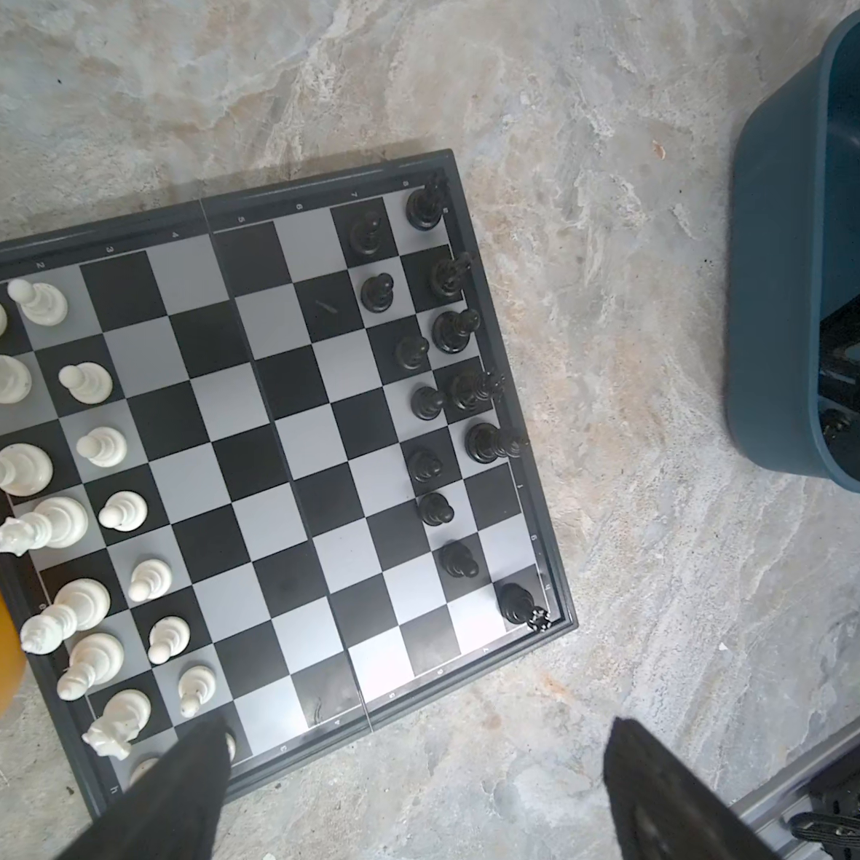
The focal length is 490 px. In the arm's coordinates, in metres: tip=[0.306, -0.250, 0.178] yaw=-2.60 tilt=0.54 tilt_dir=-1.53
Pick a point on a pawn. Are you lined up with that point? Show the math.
Pawn: at (41, 301)
Going straight down, the gripper lands at: (326, 579)
Gap right in the image: about -0.112 m
Gap up in the image: about 0.113 m
Image right, in the arm's axes = (cos(yaw), sin(yaw)) = (cos(-2.60), sin(-2.60)) = (-0.857, -0.516)
Image up, in the arm's axes = (-sin(yaw), cos(yaw)) = (0.516, -0.857)
Move = gap right * image right + gap up * image up = -0.112 * (-0.857, -0.516) + 0.113 * (0.516, -0.857) = (0.154, -0.039) m
Target = tip + move = (0.306, -0.250) + (0.154, -0.039) = (0.460, -0.289) m
Distance to move = sqrt(0.154^2 + (-0.039)^2) = 0.159 m
Lined up (within 0.02 m)? 0.159 >= 0.02, so no
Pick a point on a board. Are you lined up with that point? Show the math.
Board: at (259, 411)
Going straight down, the gripper lands at: (326, 579)
Gap right in the image: about -0.030 m
Gap up in the image: about 0.075 m
Image right, in the arm's axes = (cos(yaw), sin(yaw)) = (cos(-2.60), sin(-2.60)) = (-0.857, -0.516)
Image up, in the arm's axes = (-sin(yaw), cos(yaw)) = (0.516, -0.857)
Move = gap right * image right + gap up * image up = -0.030 * (-0.857, -0.516) + 0.075 * (0.516, -0.857) = (0.064, -0.049) m
Target = tip + move = (0.306, -0.250) + (0.064, -0.049) = (0.370, -0.299) m
Distance to move = sqrt(0.064^2 + (-0.049)^2) = 0.081 m
Lined up (within 0.02 m)? 0.081 >= 0.02, so no
